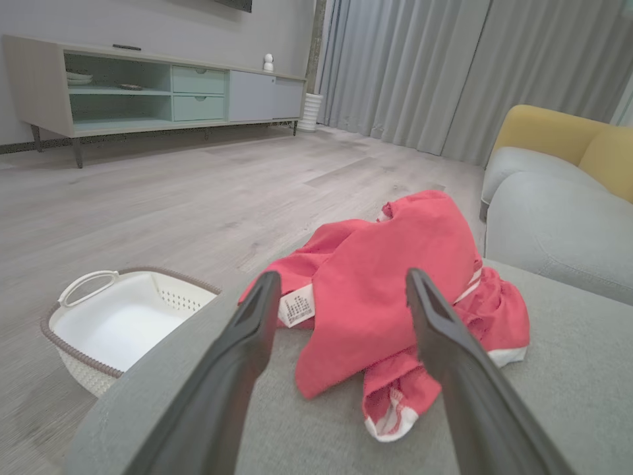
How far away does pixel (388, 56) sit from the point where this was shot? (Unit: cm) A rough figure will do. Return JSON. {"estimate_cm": 352}
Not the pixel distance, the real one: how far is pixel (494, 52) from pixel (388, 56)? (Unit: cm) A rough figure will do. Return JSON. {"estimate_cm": 108}
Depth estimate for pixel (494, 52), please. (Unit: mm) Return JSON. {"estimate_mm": 3084}
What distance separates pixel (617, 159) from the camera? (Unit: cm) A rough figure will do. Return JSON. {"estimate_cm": 165}
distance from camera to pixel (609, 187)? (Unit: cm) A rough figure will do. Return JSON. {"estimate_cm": 161}
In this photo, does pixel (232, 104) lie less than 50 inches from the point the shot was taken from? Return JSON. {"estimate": false}
